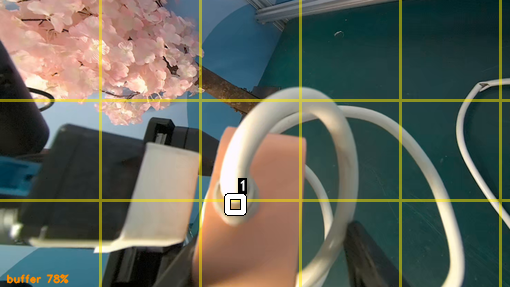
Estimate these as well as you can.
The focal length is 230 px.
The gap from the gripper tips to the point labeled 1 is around 3.6 cm.
